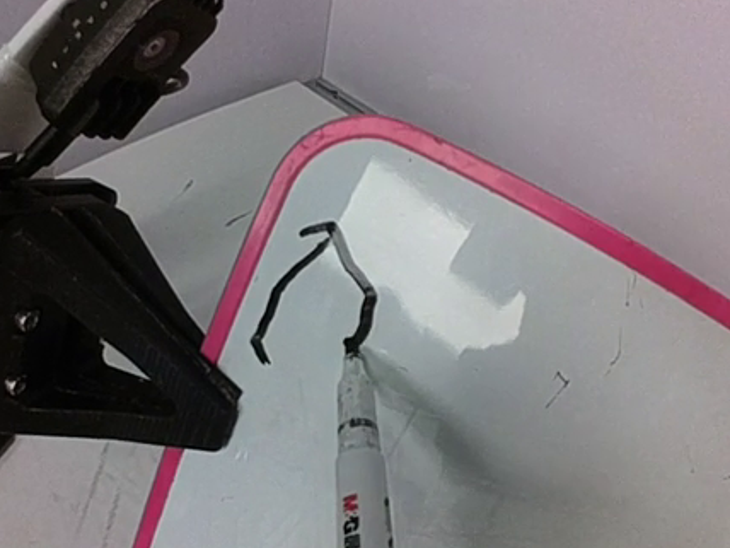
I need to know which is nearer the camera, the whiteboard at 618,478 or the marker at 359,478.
Checking the whiteboard at 618,478 against the marker at 359,478, the one with less depth is the marker.

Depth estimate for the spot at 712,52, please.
Seen from the camera, the spot at 712,52 lies at a depth of 35.5 cm.

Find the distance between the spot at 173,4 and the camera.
The spot at 173,4 sits 13.7 cm from the camera.

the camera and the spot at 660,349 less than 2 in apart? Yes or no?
No.

